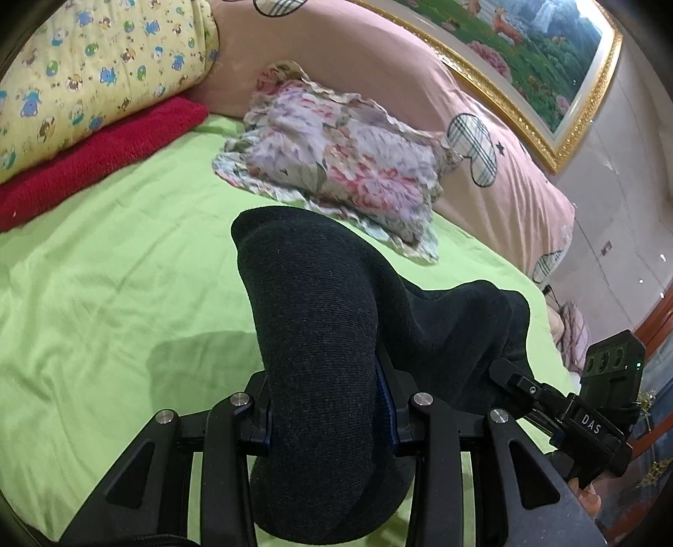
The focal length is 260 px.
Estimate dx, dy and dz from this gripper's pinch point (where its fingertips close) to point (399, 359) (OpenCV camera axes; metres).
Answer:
(0.037, 0.006, 0.001)

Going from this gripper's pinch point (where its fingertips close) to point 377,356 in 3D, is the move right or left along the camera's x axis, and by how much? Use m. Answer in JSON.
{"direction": "right", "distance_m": 0.020}

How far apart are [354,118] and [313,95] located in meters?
0.093

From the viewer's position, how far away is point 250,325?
0.244 meters

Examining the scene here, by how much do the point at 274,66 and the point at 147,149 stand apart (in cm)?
29.6

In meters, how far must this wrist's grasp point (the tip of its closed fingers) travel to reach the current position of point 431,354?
0.061

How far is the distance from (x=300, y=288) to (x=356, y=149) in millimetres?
404

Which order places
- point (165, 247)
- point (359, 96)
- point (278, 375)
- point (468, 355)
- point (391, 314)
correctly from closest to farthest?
point (278, 375)
point (391, 314)
point (468, 355)
point (165, 247)
point (359, 96)

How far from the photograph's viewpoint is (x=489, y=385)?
0.532ft

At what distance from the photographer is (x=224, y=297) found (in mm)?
249

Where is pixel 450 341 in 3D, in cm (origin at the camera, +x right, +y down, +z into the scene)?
(7.5, 3.7, 14.9)

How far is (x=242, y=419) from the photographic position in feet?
0.235

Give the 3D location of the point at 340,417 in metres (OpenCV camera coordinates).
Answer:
(0.003, 0.043, 0.076)

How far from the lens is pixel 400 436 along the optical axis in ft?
0.216

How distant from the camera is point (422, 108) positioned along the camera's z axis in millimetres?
429

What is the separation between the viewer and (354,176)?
1.397 feet

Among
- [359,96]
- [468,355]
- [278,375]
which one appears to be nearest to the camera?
[278,375]

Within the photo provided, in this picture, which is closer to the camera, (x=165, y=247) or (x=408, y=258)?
(x=165, y=247)

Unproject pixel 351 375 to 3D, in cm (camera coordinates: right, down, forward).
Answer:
(0.7, 3.2, 8.4)

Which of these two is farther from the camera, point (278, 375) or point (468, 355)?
point (468, 355)

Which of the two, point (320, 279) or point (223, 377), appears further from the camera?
point (223, 377)

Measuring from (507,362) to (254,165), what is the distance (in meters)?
0.453

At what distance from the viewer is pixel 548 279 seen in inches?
29.87

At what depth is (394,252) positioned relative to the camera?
0.471 m

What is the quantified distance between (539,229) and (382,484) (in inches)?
36.69

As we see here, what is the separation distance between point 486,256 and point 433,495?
2.403 feet

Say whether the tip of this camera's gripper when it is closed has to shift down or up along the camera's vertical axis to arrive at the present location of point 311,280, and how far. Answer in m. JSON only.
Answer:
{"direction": "up", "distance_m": 0.036}
